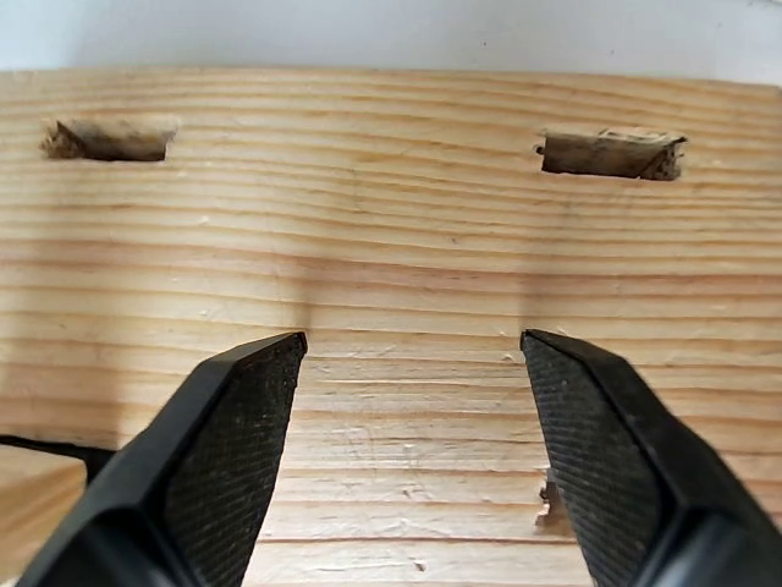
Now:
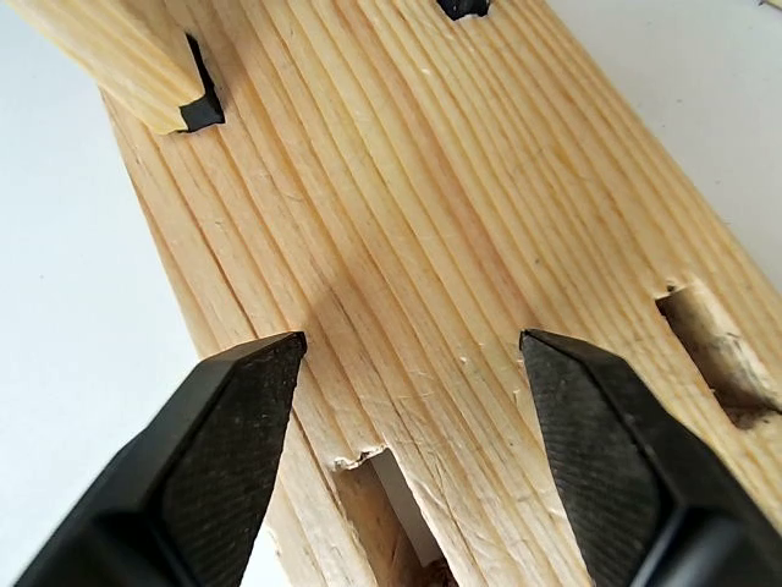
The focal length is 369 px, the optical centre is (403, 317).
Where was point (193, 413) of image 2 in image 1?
on the gripper
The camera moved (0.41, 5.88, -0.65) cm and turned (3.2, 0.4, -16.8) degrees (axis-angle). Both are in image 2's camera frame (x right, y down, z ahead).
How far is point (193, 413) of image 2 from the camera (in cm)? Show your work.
Match in image 1: it moves with the camera, so can't triangulate
Depth ≈ 6.0 cm
